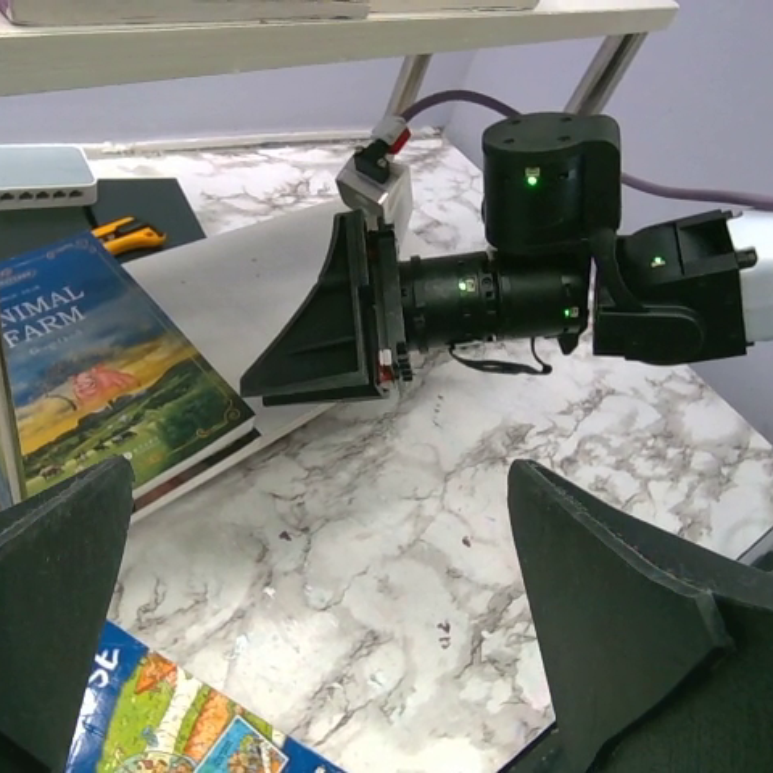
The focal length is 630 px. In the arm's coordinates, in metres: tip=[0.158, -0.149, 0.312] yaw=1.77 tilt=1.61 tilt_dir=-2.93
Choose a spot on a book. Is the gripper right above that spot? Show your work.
Book: pixel (108, 379)
Where the gripper would land: (195, 752)
Offset right in the picture ≈ -0.095 m
Offset up in the picture ≈ 0.199 m
Picture right, in the arm's axes = (cos(yaw), sin(yaw)) = (cos(1.77), sin(1.77)) = (-0.198, 0.980)
Picture up, in the arm's axes = (-sin(yaw), cos(yaw)) = (-0.980, -0.198)
Move = offset right × picture right + offset up × picture up = -0.095 × (-0.198, 0.980) + 0.199 × (-0.980, -0.198) = (-0.176, -0.133) m
Target = tip + move = (0.158, -0.149) + (-0.176, -0.133) = (-0.018, -0.282) m
Distance to move = √((-0.176)² + (-0.133)²) = 0.221 m
Lined up (within 0.02 m)? 0.221 ≥ 0.02, so no
